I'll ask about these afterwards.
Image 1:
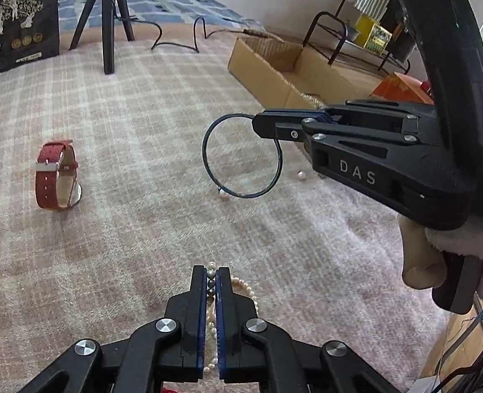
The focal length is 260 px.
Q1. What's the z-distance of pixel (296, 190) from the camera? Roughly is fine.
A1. 28 centimetres.

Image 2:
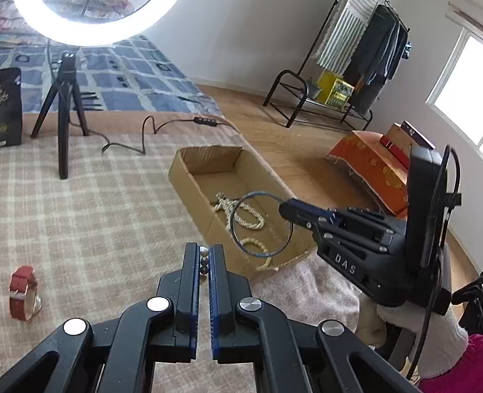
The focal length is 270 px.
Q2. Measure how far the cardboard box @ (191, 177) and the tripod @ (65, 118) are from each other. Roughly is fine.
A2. 23 centimetres.

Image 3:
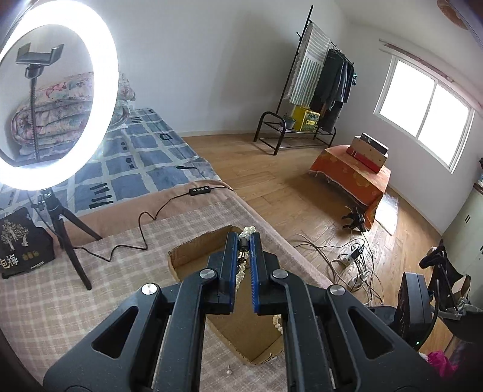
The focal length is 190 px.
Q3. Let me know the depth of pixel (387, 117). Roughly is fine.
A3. 224 centimetres.

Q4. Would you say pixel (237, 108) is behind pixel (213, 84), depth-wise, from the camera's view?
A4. Yep.

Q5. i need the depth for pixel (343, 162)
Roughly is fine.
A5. 143 centimetres.

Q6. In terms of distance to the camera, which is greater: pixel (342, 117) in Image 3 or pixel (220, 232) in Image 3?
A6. Pixel (342, 117) in Image 3.

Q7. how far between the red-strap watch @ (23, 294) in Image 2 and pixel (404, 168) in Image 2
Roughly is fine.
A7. 213 centimetres.

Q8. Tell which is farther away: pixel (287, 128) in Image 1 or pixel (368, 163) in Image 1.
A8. Pixel (287, 128) in Image 1.

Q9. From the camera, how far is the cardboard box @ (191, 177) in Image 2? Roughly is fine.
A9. 41 centimetres.

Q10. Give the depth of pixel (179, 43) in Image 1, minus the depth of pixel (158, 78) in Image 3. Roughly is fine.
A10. -74 centimetres.

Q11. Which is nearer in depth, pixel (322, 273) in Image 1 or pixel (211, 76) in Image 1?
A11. Pixel (322, 273) in Image 1.

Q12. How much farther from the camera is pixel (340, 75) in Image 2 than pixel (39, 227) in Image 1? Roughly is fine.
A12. 198 centimetres.

